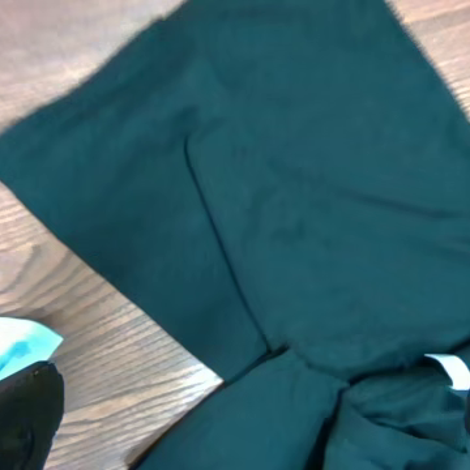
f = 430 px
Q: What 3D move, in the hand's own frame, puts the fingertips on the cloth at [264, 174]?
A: left by 0.3 centimeters, down by 3.1 centimeters and forward by 24.9 centimeters
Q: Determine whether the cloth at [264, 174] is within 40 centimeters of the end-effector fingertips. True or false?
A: true
